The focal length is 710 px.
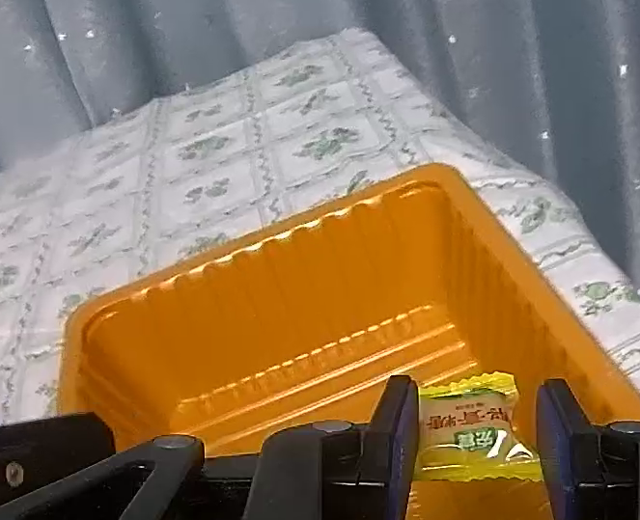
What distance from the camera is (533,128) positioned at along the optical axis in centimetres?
97.7

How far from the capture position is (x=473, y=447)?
129mm

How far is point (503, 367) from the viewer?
300 millimetres

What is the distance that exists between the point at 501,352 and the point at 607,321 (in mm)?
63

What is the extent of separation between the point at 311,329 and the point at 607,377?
0.606 feet

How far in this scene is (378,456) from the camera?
0.327 feet

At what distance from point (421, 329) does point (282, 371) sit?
7.5cm

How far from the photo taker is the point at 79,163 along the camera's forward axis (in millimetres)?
716

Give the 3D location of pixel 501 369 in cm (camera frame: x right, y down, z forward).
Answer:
(7.7, 4.7, 30.1)

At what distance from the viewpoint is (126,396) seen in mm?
350

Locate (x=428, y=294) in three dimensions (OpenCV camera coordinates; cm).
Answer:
(5.6, 1.8, 37.3)

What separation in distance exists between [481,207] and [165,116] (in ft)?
1.639

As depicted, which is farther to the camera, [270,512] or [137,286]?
[137,286]

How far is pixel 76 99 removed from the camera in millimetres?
805

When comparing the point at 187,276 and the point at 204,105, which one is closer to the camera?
the point at 187,276

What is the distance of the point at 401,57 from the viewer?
87.9 centimetres

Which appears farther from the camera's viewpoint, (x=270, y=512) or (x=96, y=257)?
(x=96, y=257)
